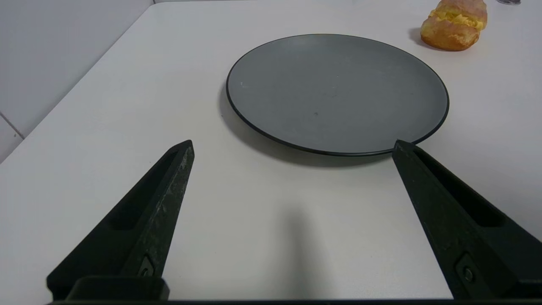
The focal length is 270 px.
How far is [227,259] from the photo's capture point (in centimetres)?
18.7

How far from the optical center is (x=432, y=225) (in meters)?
0.092

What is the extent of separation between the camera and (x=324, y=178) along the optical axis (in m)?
0.231

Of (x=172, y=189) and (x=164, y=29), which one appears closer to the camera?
(x=172, y=189)

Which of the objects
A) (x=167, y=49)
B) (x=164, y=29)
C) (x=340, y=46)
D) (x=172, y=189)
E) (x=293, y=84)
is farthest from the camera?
(x=164, y=29)

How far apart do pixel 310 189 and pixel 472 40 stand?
326 mm

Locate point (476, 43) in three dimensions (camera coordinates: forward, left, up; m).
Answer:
(0.383, -0.295, 0.151)

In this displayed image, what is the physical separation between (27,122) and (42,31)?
4.18 inches

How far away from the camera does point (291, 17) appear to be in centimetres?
47.3

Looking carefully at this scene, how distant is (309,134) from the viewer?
0.842ft

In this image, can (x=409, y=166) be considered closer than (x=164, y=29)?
Yes

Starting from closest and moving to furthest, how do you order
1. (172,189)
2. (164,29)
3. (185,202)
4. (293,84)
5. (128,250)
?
(128,250)
(172,189)
(185,202)
(293,84)
(164,29)

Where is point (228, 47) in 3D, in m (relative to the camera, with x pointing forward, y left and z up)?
(0.403, 0.059, 0.152)

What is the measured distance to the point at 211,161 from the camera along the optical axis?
0.249 m

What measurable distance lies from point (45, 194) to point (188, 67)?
21.7 centimetres

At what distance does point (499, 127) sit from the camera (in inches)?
10.45

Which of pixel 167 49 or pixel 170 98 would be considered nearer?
pixel 170 98

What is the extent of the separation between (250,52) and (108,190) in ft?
0.729

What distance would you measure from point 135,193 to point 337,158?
0.191 meters

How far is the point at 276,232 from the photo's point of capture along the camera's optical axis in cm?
19.9

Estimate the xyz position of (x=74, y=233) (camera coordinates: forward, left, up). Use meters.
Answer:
(0.205, 0.147, -0.063)

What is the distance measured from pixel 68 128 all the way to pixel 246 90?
0.636 ft

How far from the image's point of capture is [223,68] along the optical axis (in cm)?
36.2
